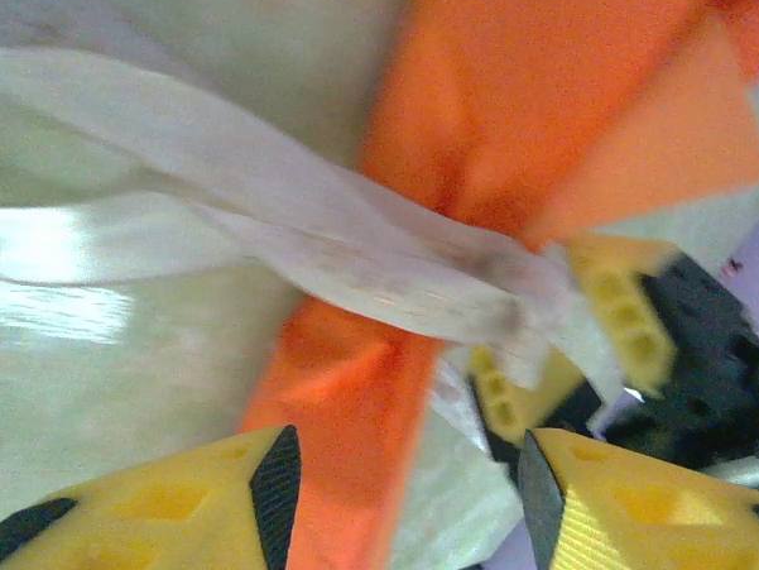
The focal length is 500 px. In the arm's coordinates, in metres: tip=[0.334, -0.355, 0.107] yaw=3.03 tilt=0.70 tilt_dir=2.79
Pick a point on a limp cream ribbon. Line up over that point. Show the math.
Limp cream ribbon: at (355, 244)
Going straight down, the gripper lands at: (224, 221)
Offset right in the picture ≈ 0.022 m
Offset up in the picture ≈ 0.005 m, after correcting for the viewing angle (in raw pixels, the point is below the landing spot)
Picture right, in the arm's axes = (cos(yaw), sin(yaw)) = (cos(3.03), sin(3.03)) = (-0.994, 0.111)
Picture up, in the arm's axes = (-sin(yaw), cos(yaw)) = (-0.111, -0.994)
Move = offset right × picture right + offset up × picture up = 0.022 × (-0.994, 0.111) + 0.005 × (-0.111, -0.994) = (-0.022, -0.003) m
Goal = tip + move = (0.334, -0.355) + (-0.022, -0.003) = (0.312, -0.358) m
Length of the move = √((-0.022)² + (-0.003)²) = 0.022 m
Lined up before the move (within 0.02 m)? 0.022 ≥ 0.02, so no
